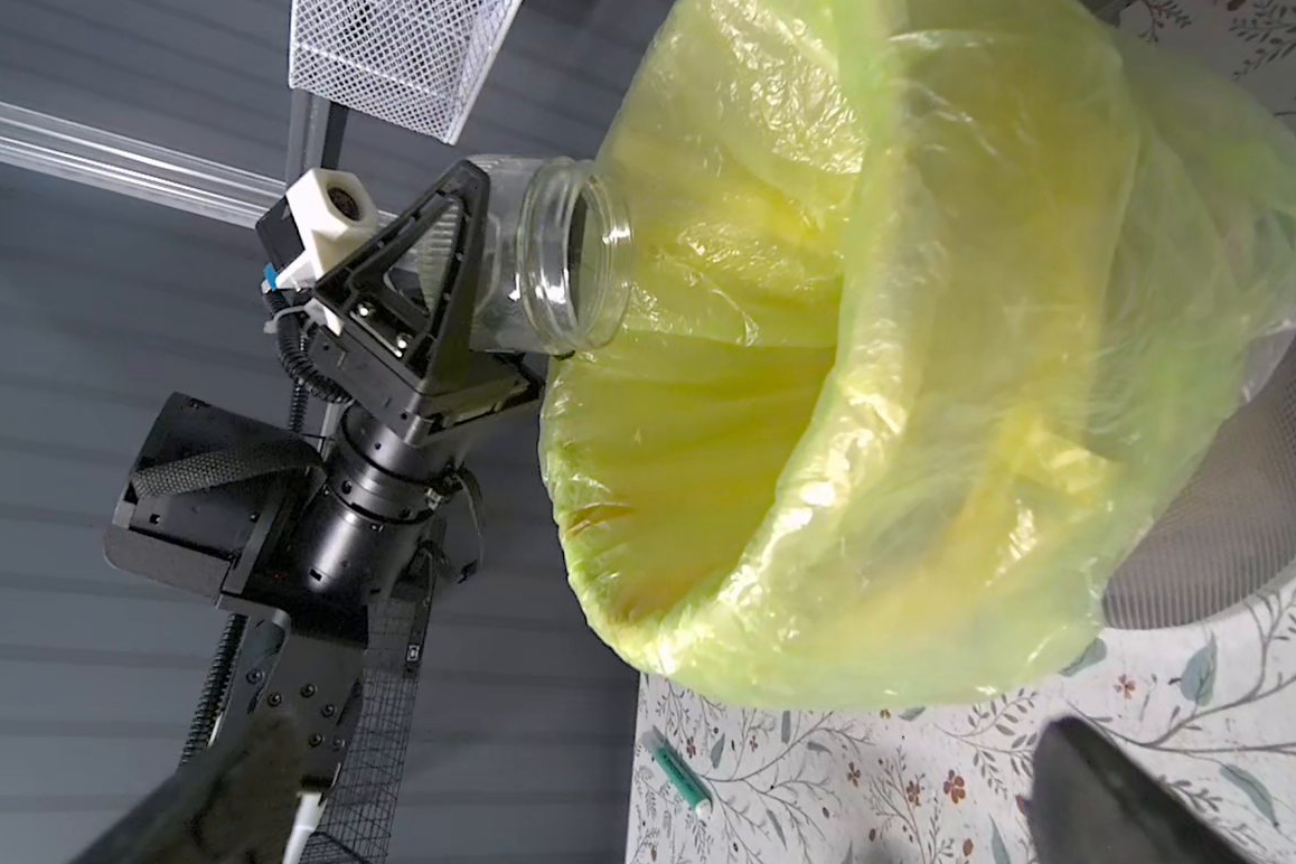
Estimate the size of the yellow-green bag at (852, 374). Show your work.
True size ≈ 21.3 cm
Endpoints: (663, 674), (1084, 7)
Size in the image = √((1084 - 663)² + (674 - 7)²) = 789 px
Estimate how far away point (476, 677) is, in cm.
83.3
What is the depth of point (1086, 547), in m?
0.208
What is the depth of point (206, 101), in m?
0.705
